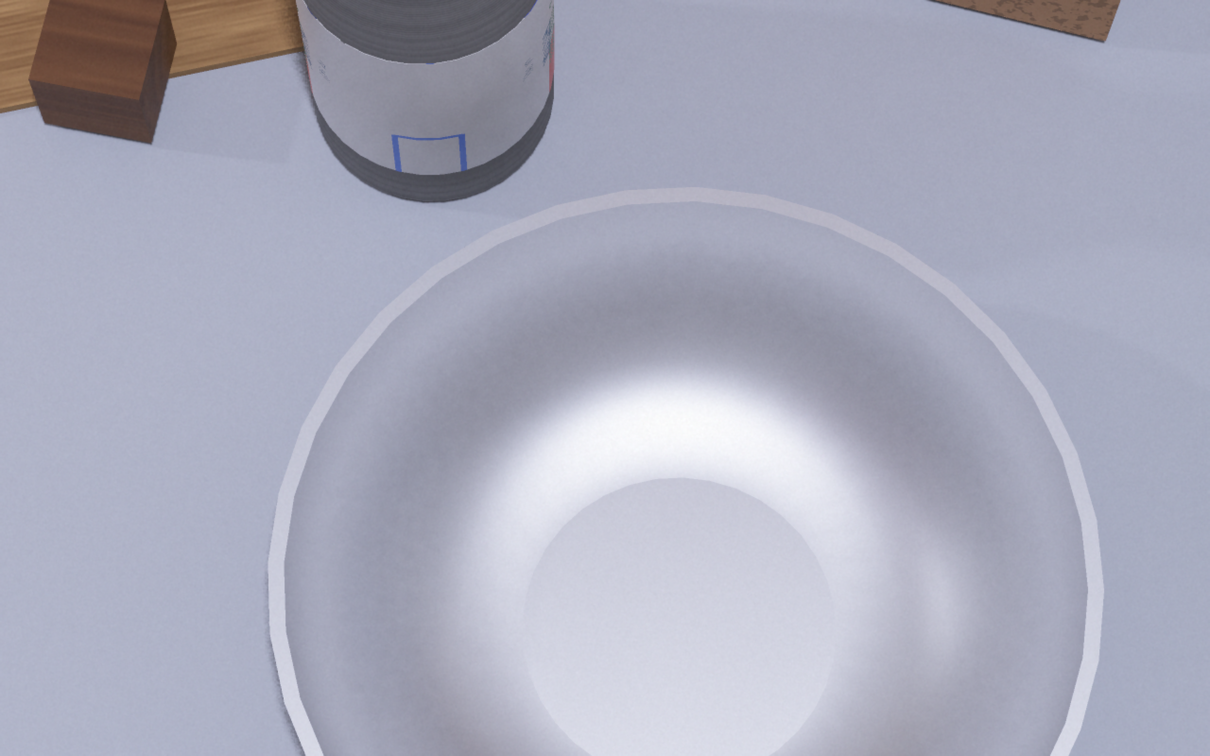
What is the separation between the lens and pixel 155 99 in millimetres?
720

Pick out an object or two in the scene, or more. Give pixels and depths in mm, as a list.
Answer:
- block (104, 65): 705 mm

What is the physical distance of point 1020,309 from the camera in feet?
2.357

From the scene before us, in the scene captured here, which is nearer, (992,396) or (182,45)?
(992,396)

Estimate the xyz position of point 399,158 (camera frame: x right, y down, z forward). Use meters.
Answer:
(-0.041, -0.044, 0.700)

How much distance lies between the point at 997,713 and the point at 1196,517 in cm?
6.6

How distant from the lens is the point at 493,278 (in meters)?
0.684

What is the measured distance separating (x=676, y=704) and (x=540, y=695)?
0.027 m

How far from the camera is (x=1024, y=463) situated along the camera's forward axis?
0.677 metres

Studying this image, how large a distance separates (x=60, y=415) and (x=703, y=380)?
0.430 ft

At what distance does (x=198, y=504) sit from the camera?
70.3cm

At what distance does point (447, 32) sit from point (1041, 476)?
14.4 centimetres

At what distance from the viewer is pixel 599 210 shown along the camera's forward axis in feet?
2.224

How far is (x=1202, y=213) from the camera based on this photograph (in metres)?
0.726

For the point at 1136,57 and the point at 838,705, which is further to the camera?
the point at 1136,57

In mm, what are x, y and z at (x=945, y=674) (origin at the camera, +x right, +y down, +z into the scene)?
(67, 58, 684)

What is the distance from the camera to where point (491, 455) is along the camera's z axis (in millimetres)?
698
